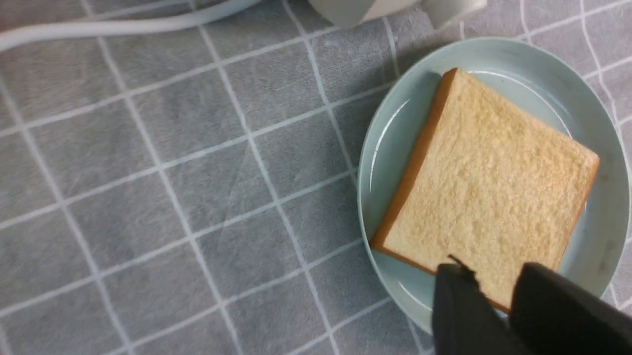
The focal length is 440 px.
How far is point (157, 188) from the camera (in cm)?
21.2
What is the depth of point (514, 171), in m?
0.252
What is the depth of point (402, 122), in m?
0.251
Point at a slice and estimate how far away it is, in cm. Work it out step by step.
Position in the image: (489, 183)
Edge pixels: (408, 158), (572, 230)
Apparent size = √((572 − 408)² + (230 − 158)²) = 179 px
Actual size ≈ 10.8 cm
Depth = focal length × actual size ÷ apparent size = 440 × 10.8 ÷ 179 = 26.5 cm
